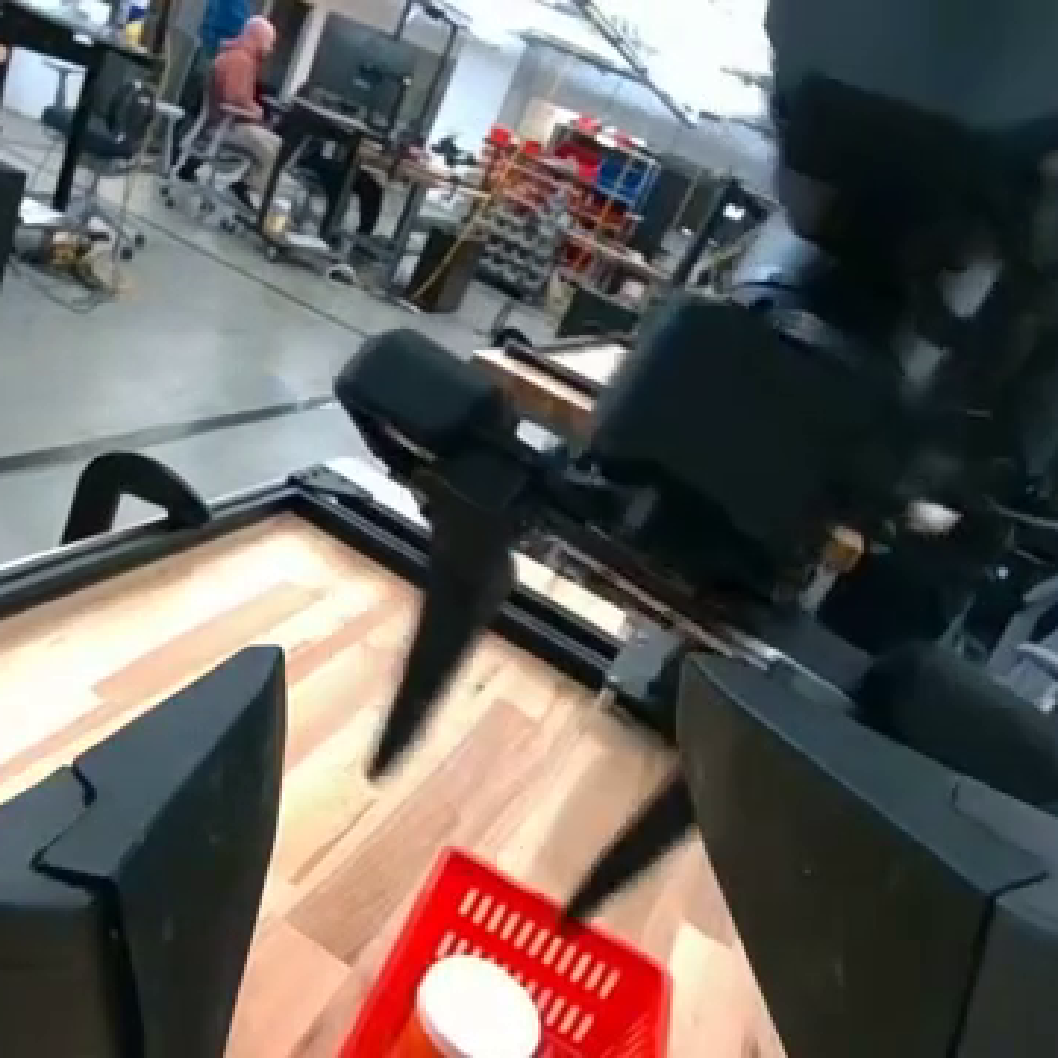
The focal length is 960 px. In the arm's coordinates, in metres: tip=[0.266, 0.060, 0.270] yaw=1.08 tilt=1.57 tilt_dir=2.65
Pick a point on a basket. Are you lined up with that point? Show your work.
Basket: pixel (536, 941)
Where the gripper would land if it went straight down: below the picture
Offset right in the picture ≈ 0.140 m
Offset up in the picture ≈ 0.241 m
Picture right, in the arm's axes = (cos(yaw), sin(yaw)) = (cos(1.08), sin(1.08)) = (0.471, 0.882)
Picture up, in the arm's axes = (-sin(yaw), cos(yaw)) = (-0.882, 0.471)
Move = offset right × picture right + offset up × picture up = 0.140 × (0.471, 0.882) + 0.241 × (-0.882, 0.471) = (-0.147, 0.237) m
New position = tip + move = (0.266, 0.060) + (-0.147, 0.237) = (0.119, 0.297) m
Distance to move = √((-0.147)² + 0.237²) = 0.279 m
Lined up (within 0.02 m)? 0.279 ≥ 0.02, so no
